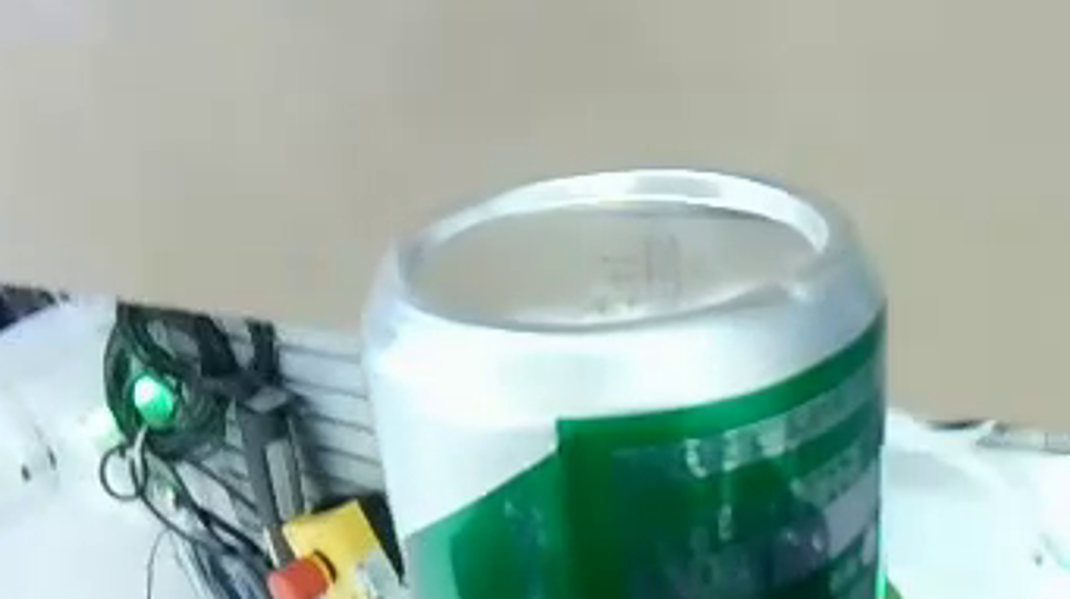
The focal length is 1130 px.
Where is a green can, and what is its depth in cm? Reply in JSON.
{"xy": [629, 365], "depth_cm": 9.3}
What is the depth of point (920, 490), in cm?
50.8
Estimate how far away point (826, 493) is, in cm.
10.3
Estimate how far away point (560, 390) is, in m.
0.09
